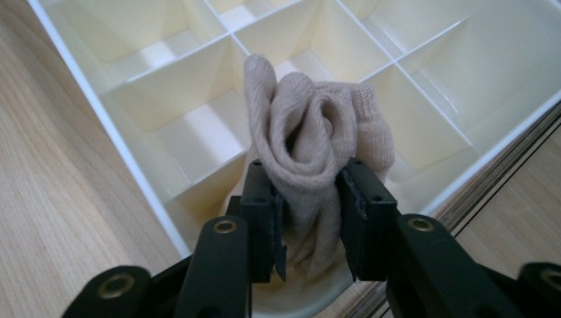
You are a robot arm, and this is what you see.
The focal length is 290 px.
### The surface at [80, 142] nearer to the lens than the surface at [426, 221]?
No.

### The surface at [188, 121] nearer to the lens than the surface at [135, 90]?
No.

### The surface at [379, 68] nearer to the lens than the surface at [404, 233]?
No.

### Has the surface at [76, 194] got more than 40 centimetres of space between it and the camera?
No.

### What's the 3D distance the surface at [80, 142] to the surface at [426, 221], in cm?
18.2

